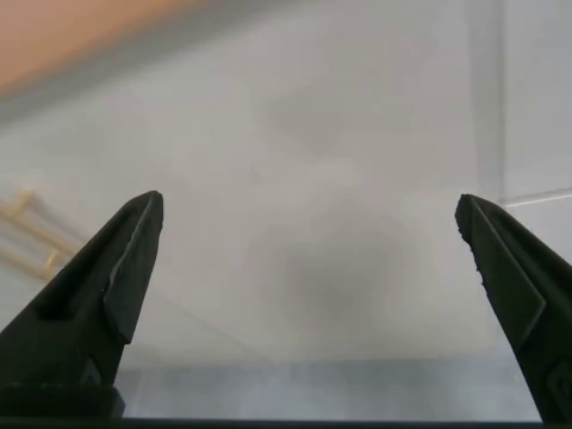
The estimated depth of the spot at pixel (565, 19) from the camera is 0.165 meters.
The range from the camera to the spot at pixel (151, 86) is 0.201 meters.
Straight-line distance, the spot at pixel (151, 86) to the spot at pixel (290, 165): 0.093 meters.
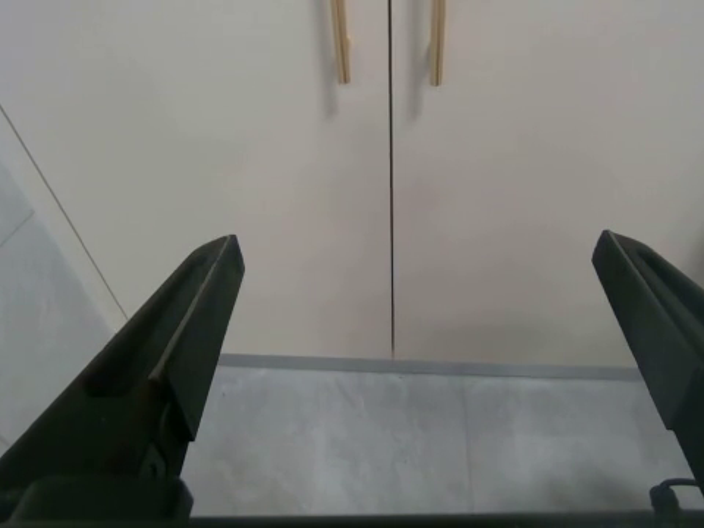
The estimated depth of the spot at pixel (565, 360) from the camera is 0.670 meters.
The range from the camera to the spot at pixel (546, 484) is 0.664 meters.
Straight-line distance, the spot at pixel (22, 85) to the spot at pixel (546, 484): 0.791 meters.
